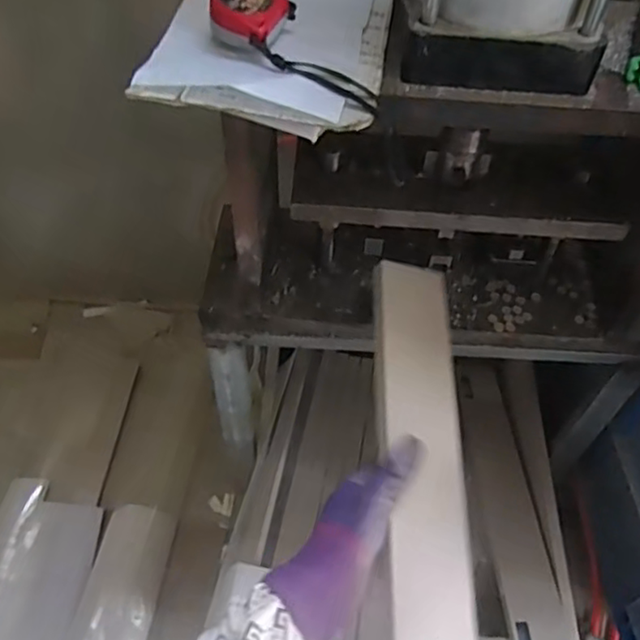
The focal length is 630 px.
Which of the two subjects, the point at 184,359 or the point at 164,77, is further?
the point at 184,359

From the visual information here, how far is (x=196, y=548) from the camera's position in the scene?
98.3 cm

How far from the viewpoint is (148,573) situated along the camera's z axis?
0.91 meters

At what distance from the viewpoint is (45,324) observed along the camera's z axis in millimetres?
1218

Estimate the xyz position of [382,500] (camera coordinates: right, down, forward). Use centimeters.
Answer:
(4.6, 13.2, 46.4)

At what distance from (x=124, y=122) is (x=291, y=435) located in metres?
0.55

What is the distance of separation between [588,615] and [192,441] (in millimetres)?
650

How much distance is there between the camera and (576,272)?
719 millimetres

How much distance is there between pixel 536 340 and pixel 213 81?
43.9 centimetres

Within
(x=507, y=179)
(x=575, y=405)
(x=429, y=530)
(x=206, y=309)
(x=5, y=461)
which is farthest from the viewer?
(x=5, y=461)

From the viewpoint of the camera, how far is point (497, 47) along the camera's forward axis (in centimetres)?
43.4

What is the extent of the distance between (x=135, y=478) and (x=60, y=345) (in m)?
0.32

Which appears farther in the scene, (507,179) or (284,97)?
(507,179)

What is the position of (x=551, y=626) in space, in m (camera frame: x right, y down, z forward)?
(0.276, 0.366, 0.749)

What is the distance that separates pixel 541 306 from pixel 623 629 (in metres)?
0.47

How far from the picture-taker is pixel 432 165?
0.59m

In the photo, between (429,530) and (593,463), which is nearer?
(429,530)

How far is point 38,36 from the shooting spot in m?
0.88

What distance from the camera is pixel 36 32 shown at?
0.87 m

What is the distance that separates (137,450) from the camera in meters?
1.05

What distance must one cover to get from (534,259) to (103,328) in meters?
0.82

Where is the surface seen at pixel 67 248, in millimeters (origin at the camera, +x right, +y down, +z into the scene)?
(-498, -141, 1261)

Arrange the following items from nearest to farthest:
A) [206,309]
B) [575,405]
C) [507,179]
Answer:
[507,179] < [206,309] < [575,405]
